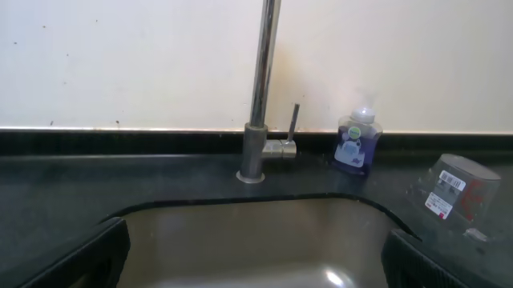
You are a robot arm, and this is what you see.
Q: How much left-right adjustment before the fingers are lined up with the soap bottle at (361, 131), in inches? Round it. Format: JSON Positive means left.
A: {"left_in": -7}
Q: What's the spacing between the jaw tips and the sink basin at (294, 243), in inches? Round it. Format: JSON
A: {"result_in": 15}
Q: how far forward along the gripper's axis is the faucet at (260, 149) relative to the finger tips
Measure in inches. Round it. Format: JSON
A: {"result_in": 11}
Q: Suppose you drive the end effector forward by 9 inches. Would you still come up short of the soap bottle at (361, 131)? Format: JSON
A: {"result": true}
